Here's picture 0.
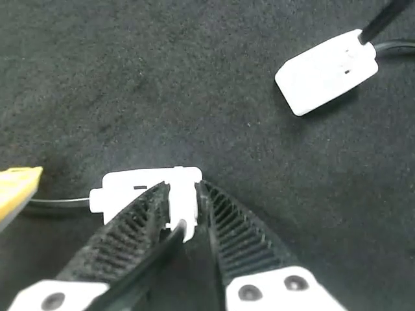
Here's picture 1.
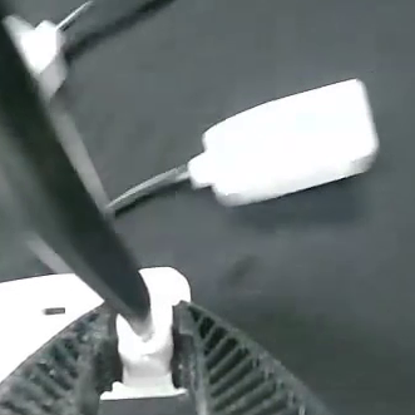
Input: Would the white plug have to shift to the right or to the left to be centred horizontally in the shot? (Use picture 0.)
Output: left
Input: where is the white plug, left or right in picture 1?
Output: right
